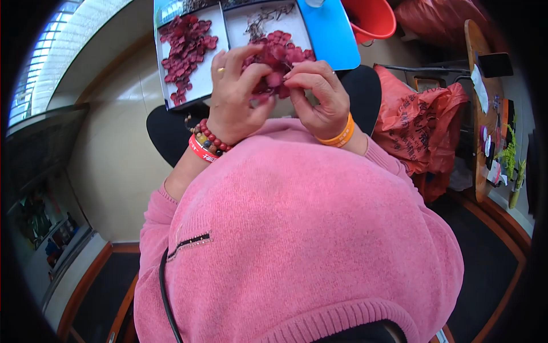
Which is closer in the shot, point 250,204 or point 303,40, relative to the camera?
point 250,204

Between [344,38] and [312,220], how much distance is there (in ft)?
1.720

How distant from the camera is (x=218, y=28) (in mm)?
336

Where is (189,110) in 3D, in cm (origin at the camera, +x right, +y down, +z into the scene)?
(-24.7, -18.8, 45.4)

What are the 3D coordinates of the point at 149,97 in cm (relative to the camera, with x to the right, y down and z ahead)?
(-76.4, -47.6, 80.5)

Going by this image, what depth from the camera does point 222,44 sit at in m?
0.362

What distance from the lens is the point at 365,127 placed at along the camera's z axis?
0.442 metres

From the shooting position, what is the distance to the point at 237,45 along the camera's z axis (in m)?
0.370

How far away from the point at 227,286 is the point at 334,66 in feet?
1.669

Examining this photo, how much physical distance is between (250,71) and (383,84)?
70.0 cm

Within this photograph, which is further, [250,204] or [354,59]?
[354,59]

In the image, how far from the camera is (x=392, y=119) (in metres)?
0.543

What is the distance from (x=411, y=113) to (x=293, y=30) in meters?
0.506

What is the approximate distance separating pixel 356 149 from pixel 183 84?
46.9 centimetres

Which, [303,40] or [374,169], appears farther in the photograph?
[303,40]

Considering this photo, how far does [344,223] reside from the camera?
0.133 m

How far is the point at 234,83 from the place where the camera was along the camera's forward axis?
7.15 inches

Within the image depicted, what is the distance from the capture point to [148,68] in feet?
2.263

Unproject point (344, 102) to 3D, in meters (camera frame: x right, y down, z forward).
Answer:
(0.082, -0.082, 0.176)

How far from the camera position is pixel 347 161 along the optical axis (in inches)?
6.24

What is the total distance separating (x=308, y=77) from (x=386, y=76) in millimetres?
716
